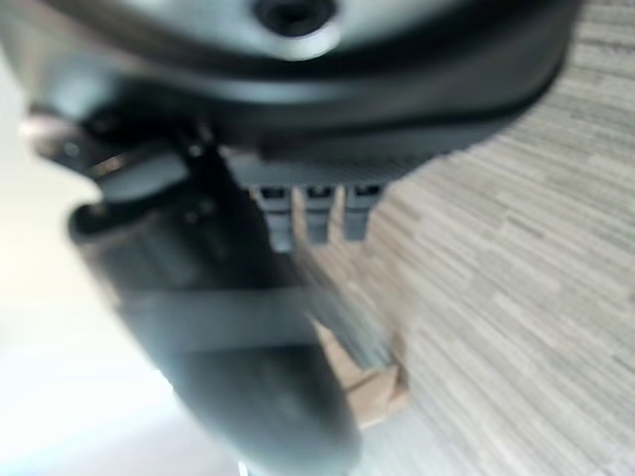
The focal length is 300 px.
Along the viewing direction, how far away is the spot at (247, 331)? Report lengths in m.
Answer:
0.070 m
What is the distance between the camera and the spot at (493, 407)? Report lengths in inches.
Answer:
34.4 in
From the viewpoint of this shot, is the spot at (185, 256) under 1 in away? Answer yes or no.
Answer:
No
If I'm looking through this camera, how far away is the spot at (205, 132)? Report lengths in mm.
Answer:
65 mm
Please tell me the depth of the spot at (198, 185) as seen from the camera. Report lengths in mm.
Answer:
62 mm
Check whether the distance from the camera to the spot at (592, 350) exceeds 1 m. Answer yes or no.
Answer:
No
